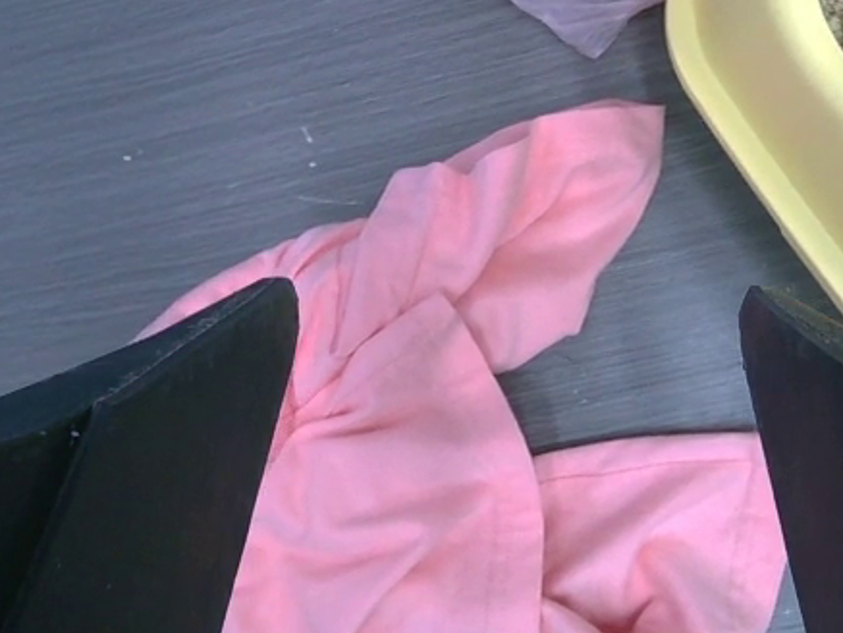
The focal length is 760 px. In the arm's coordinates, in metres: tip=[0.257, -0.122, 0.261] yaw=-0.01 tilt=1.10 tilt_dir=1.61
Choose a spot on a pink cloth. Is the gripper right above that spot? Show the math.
Pink cloth: pixel (413, 541)
Going straight down, the gripper lands at: (564, 348)
Error right in the picture ≈ -0.066 m
Error up in the picture ≈ -0.088 m
Picture right, in the arm's axes = (cos(yaw), sin(yaw)) = (cos(-0.01), sin(-0.01)) = (1.000, -0.010)
Picture up, in the arm's axes = (-sin(yaw), cos(yaw)) = (0.010, 1.000)
Move = error right · picture right + error up · picture up = -0.066 · (1.000, -0.010) + (-0.088) · (0.010, 1.000) = (-0.067, -0.087) m
Target = tip + move = (0.257, -0.122) + (-0.067, -0.087) = (0.190, -0.209) m
Distance to move = √((-0.067)² + (-0.087)²) = 0.110 m
Lined up (within 0.02 m)? 0.110 ≥ 0.02, so no
